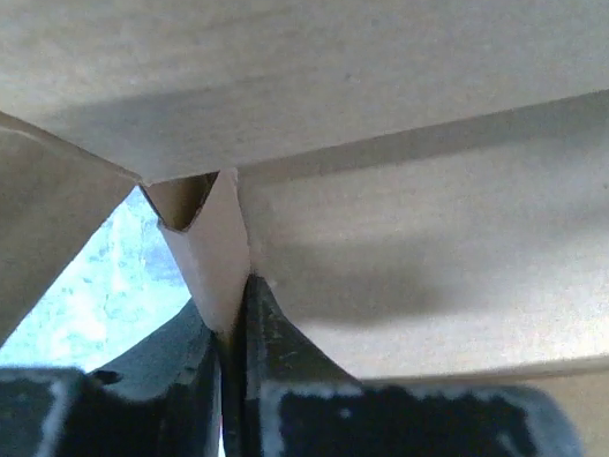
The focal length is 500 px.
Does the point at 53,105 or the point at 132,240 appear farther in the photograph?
the point at 132,240

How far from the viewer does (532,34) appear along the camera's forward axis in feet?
0.232

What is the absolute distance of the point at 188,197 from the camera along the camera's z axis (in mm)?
107

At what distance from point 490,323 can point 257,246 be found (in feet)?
0.263

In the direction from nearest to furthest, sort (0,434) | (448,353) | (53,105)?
(0,434), (53,105), (448,353)

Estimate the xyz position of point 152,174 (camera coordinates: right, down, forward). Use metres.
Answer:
(-0.029, -0.010, 0.093)

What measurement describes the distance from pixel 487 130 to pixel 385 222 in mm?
37

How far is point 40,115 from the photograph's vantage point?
0.070 metres

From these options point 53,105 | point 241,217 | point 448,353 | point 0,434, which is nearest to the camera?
point 0,434

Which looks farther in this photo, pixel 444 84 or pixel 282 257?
pixel 282 257

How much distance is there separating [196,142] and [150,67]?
0.021 metres

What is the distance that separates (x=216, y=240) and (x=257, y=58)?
0.058 meters

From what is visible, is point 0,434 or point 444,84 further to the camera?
point 444,84

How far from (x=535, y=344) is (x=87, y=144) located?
0.151m

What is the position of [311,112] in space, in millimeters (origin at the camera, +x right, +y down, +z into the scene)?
(1, -19, 81)

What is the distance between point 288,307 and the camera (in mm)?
158

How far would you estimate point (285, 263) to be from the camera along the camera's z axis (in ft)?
0.499

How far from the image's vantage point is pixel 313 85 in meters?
0.074

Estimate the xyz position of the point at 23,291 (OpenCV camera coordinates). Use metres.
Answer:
(-0.054, 0.012, 0.091)

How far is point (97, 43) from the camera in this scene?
5.9 centimetres

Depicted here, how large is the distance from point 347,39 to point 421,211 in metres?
0.088

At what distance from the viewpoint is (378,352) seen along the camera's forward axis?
16.6 cm

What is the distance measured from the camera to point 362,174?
0.143 metres
